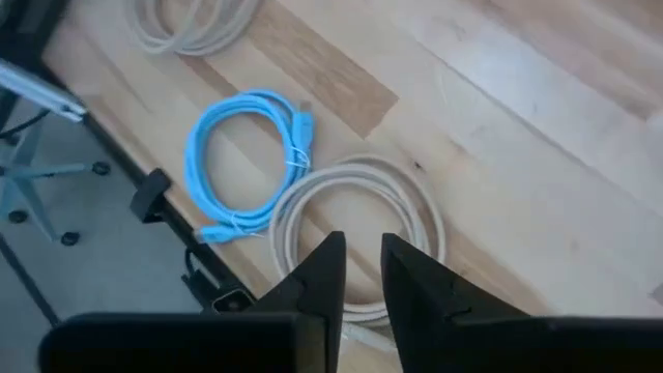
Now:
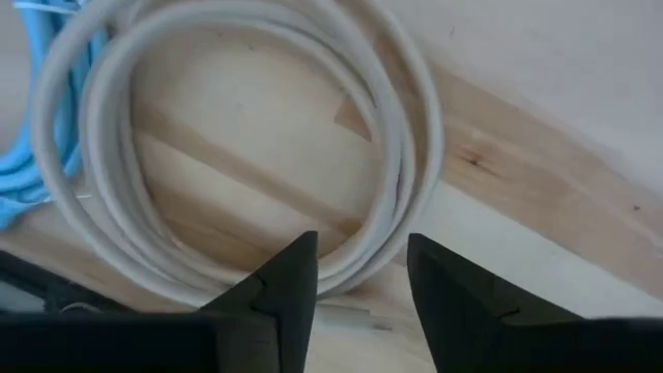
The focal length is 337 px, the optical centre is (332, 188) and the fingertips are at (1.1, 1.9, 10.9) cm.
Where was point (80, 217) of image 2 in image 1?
[274, 247]
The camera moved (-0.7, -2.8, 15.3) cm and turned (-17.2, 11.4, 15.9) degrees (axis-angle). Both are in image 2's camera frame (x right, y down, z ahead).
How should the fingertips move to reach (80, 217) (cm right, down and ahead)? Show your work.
Match in image 1: (274, 247)
Lens distortion: small
Without the rotation = (274, 247) rotated by (17.2, -11.4, -15.9) degrees = (209, 170)
Parallax in x = 209 − 80 = 129 px
Pixels from centre = 209 − 332 = -123 px
Depth = (focal length × move right − pixels from centre × move ahead) ÷ parallax = (337 × (-0.7) − (-123) × 15.3) ÷ 129 = (-235.9 − (-1881.9)) ÷ 129 = 1646 ÷ 129 = 12.8 cm
Right of the camera = (x − centre x) × depth ÷ focal length = (80 − 332) × 12.8 ÷ 337 = -9.6 cm
Down from the camera = (y − centre y) × depth ÷ focal length = (217 − 188) × 12.8 ÷ 337 = 1.1 cm
From the fingertips = (right, down, depth) − fingertips = (-9.6, 1.1, 12.8) − (1.1, 1.9, 10.9) = (-10.7, -0.8, 1.9) cm
Between the fingers? no
